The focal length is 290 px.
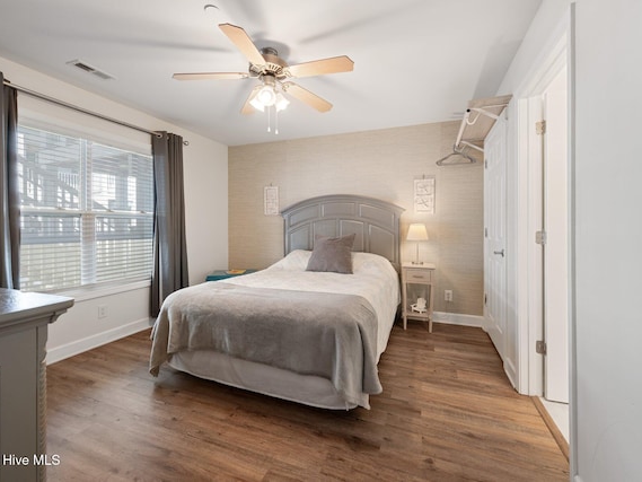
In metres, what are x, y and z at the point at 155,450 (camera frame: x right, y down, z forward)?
(-0.87, 1.10, 1.50)

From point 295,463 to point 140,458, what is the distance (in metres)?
0.79

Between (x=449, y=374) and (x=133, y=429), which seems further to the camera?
(x=449, y=374)

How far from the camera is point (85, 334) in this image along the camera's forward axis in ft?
9.02

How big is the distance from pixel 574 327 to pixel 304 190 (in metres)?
3.39

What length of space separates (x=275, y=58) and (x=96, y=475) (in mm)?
2565

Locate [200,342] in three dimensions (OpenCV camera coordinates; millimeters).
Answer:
(-853, 715, 2023)

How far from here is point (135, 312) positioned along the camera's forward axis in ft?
10.7

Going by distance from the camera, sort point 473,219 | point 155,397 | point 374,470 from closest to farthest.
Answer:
point 374,470
point 155,397
point 473,219

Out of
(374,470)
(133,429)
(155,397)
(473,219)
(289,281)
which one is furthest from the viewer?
(473,219)

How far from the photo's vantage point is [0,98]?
81.6 inches

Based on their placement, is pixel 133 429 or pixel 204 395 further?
pixel 204 395

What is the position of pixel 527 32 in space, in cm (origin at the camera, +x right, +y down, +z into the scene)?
(134, -136, 189)

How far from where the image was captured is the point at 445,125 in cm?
347

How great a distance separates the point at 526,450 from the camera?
151 centimetres

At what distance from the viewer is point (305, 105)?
3.03m

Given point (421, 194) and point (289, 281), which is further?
point (421, 194)

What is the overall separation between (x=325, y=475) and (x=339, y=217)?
9.47 feet

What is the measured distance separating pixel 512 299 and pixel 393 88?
6.72 ft

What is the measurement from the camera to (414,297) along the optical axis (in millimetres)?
3642

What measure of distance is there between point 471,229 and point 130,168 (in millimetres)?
3950

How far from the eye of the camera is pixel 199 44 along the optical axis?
2035 mm

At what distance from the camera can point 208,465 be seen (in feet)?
4.65
